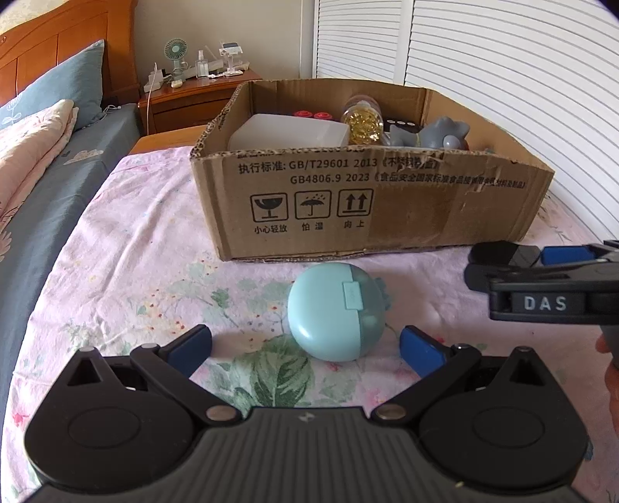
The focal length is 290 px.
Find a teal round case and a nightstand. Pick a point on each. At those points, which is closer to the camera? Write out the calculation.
Teal round case: at (337, 311), depth ≈ 13.7 cm
Nightstand: at (194, 89), depth ≈ 83.3 cm
Compare the depths: 13.7 < 83.3
Closer to the camera: teal round case
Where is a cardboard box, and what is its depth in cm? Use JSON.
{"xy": [368, 208], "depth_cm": 16.2}
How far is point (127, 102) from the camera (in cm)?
87.3
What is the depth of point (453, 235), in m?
0.183
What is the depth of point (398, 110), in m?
0.341
